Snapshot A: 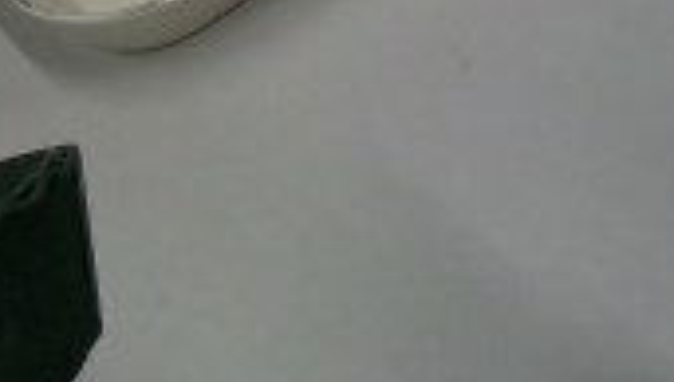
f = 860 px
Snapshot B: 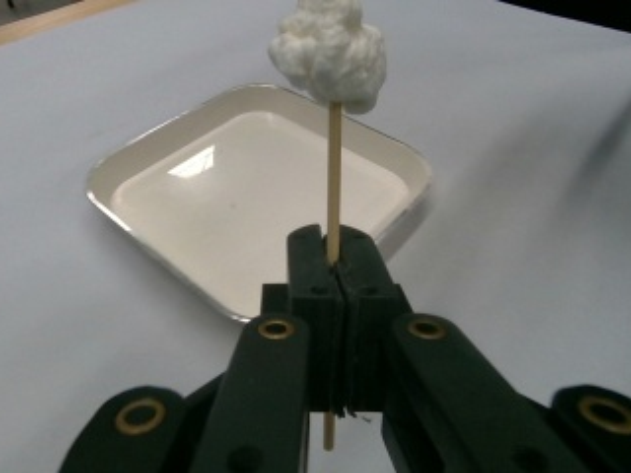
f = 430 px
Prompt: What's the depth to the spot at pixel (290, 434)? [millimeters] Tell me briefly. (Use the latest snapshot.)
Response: Estimated at 51 mm.

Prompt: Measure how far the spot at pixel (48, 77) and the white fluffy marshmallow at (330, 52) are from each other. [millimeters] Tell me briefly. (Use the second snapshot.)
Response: About 325 mm.

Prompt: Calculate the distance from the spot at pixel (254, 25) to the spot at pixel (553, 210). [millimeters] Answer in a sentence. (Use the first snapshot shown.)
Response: My estimate is 84 mm.

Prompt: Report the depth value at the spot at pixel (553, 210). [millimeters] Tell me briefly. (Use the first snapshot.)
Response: Depth: 159 mm.

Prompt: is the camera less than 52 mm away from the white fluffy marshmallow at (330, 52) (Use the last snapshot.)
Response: No.

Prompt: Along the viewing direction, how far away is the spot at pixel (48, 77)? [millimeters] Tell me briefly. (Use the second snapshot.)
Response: Close to 317 mm.

